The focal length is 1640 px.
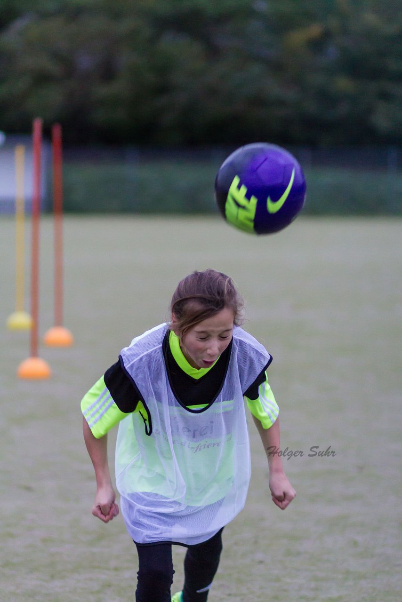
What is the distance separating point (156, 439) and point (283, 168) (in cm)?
221

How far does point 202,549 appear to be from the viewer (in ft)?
18.2

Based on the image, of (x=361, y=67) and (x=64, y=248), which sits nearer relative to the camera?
(x=64, y=248)

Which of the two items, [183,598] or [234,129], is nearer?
[183,598]

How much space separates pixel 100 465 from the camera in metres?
5.19

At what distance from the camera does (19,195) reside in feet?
56.1

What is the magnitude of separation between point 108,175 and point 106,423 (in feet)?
190

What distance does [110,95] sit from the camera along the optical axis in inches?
3012

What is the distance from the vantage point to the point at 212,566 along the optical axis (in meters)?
5.65

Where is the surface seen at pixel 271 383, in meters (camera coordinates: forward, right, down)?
(12.66, 0.54, 0.63)

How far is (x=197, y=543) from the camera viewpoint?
5348 millimetres

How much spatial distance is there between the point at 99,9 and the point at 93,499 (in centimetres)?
7098

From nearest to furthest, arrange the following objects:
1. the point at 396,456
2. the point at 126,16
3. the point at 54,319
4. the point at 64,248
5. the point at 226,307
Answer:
the point at 226,307, the point at 396,456, the point at 54,319, the point at 64,248, the point at 126,16

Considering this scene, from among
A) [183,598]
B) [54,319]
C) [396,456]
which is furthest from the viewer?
[54,319]

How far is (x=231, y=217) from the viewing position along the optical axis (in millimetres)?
7109

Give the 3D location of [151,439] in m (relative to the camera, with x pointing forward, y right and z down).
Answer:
(5.29, -0.16, 0.44)

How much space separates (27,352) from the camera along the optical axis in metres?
15.1

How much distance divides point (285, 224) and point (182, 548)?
4.88 feet

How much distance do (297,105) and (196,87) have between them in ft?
16.3

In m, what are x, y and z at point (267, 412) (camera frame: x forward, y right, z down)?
(5.43, 0.22, 0.37)

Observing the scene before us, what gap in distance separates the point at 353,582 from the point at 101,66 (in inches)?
2924

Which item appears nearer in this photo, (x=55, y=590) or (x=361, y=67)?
(x=55, y=590)

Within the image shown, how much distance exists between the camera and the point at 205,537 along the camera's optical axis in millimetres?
5348
